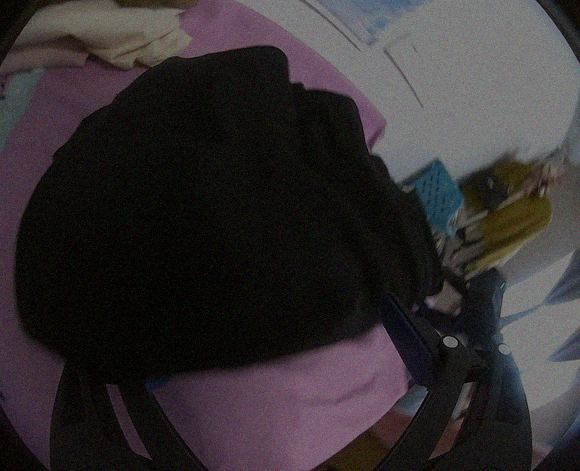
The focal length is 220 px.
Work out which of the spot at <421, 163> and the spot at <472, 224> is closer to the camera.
The spot at <421, 163> is the nearer one.
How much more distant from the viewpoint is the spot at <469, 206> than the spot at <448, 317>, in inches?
The spot at <469, 206> sits 24.7in further back.
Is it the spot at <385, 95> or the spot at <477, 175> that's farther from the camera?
I think the spot at <477, 175>.
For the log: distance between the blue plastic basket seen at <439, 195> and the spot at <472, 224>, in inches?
I get 14.8in.
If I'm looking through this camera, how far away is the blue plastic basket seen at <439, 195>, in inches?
I'd say 27.7in.
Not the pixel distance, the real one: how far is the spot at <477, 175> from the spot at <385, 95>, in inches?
roughly 32.7in
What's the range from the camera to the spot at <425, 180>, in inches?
I'd estimate 29.4in.
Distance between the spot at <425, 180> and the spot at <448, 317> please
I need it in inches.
Around 27.1in, point to point.
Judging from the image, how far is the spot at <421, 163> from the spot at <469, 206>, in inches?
Just about 18.1in.
